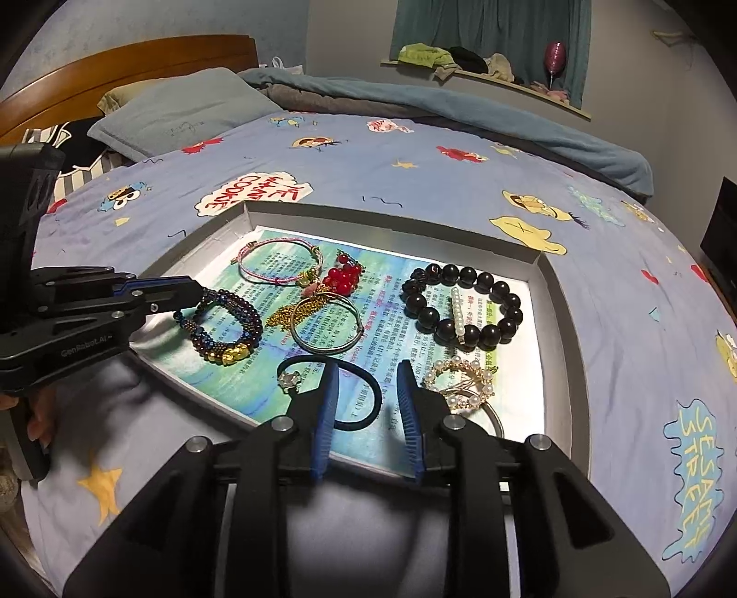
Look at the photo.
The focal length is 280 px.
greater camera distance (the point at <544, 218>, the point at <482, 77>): The point at <482, 77>
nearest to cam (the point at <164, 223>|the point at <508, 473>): The point at <508, 473>
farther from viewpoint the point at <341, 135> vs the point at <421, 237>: The point at <341, 135>
